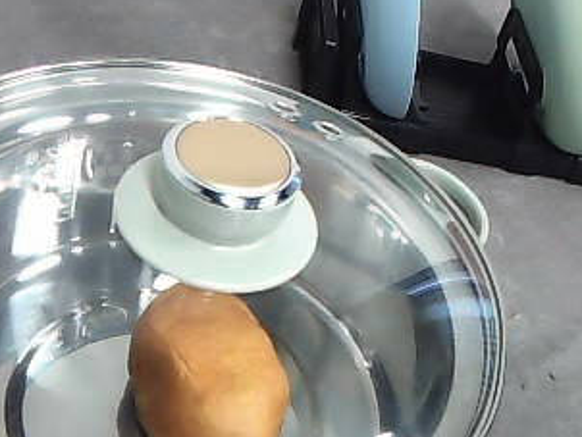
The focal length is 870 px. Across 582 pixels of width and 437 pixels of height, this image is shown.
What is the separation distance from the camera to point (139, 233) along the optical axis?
29.9 centimetres

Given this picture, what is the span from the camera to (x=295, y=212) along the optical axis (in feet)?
1.041

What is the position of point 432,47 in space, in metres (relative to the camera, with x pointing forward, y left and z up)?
(0.779, -0.126, 0.153)

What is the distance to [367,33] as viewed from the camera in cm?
58.2

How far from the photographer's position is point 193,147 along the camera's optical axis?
0.295 metres

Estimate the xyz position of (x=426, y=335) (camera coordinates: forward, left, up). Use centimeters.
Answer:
(38.3, -6.0, -5.2)

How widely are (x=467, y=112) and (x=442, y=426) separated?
410mm

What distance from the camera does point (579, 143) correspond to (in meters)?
0.648

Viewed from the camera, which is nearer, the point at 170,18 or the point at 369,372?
the point at 369,372

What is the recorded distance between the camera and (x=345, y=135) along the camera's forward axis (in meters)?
0.408

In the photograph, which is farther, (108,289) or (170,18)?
(170,18)

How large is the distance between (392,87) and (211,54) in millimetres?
159

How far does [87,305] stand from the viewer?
430mm

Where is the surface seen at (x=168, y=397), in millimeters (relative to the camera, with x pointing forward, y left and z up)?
(349, 48, -71)

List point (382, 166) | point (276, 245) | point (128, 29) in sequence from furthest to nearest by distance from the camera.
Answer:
point (128, 29), point (382, 166), point (276, 245)

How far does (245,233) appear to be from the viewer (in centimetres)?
29.4

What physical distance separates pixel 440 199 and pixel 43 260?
0.592ft

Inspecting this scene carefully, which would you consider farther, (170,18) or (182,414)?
(170,18)

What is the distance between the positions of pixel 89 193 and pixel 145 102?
0.048m

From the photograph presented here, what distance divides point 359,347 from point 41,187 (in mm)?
168

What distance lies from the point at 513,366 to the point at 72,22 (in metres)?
0.401

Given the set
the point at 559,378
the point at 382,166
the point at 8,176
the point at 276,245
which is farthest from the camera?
the point at 559,378

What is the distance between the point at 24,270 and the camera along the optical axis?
1.313 feet
